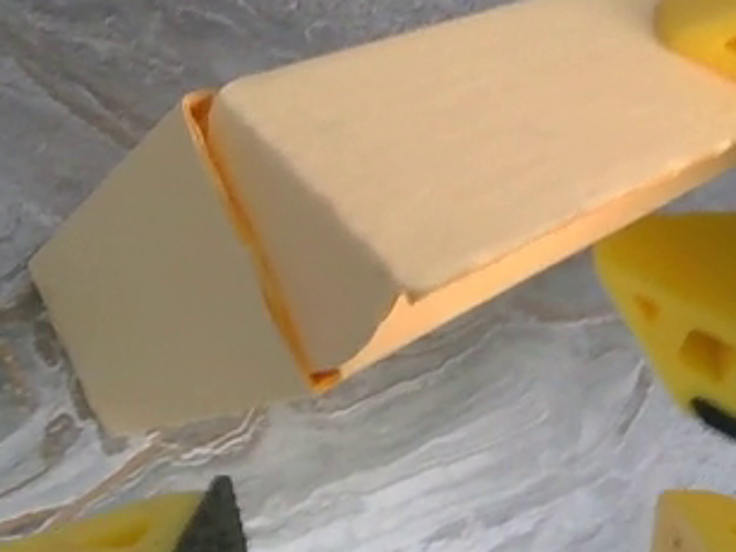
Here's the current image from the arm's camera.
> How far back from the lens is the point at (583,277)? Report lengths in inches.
10.9 in
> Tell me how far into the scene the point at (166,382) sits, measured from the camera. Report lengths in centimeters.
16.2 cm
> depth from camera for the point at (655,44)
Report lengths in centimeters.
14.2 cm
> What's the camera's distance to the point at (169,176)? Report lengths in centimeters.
12.8 cm
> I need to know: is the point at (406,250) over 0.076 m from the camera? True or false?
true
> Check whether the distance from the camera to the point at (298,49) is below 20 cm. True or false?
false
